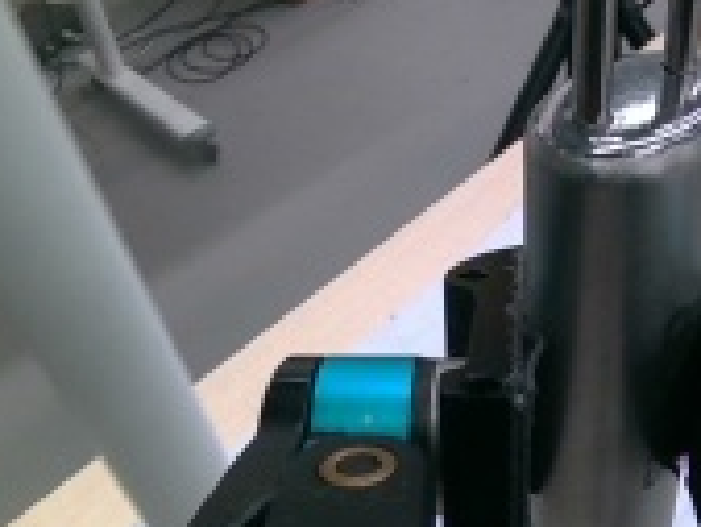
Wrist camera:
> How far does the camera sit from the surface at 101,495 in cm? Digits only.
54.3
> the surface at 259,76 further than 130 cm from cam
yes
> In this picture, how far from the camera is the surface at 429,89 in cm? Digits only.
204.0
> Is the surface at 342,325 less than 100 cm from the camera?
yes
> Quick one: the surface at 275,246 or the surface at 404,317, which is farther out from the camera?
surface at 275,246
> What distance is the surface at 55,304 from the camera at in cm? Digits only.
14.0
> If I drew a straight line from the surface at 342,325 to the surface at 101,495, how long would it be in cm? Digits only.
17.6
